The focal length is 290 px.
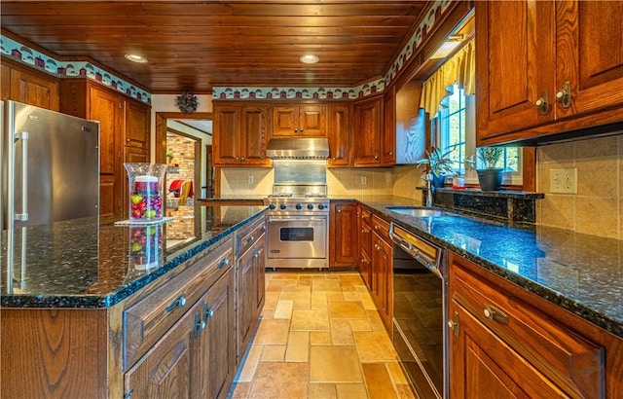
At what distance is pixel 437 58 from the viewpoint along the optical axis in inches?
96.6

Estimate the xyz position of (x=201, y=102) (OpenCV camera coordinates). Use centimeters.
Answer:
(-168, -147, 447)

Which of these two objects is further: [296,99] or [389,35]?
[296,99]

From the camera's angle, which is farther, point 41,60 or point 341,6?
point 41,60

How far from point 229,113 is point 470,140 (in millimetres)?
3042

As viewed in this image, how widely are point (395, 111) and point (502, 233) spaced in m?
2.28

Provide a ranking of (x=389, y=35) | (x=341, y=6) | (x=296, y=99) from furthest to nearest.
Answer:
(x=296, y=99) → (x=389, y=35) → (x=341, y=6)

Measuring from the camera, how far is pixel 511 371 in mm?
763

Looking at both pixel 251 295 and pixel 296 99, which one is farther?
pixel 296 99

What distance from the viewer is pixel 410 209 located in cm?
259

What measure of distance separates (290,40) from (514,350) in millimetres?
2918

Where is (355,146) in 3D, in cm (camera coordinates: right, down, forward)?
(61, -73, 406)

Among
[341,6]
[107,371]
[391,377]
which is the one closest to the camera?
[107,371]

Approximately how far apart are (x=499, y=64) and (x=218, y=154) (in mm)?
3530

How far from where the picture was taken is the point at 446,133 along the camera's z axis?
2.94m

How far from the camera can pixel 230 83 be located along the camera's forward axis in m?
4.03

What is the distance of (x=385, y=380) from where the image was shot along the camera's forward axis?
5.62ft

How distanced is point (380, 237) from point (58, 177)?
292cm

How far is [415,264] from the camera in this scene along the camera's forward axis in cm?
157

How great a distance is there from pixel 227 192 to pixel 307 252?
5.15ft

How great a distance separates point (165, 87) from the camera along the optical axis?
4289 millimetres

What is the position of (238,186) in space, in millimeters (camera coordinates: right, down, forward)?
(-1104, -197, 4414)

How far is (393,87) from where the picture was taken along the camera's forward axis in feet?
10.7
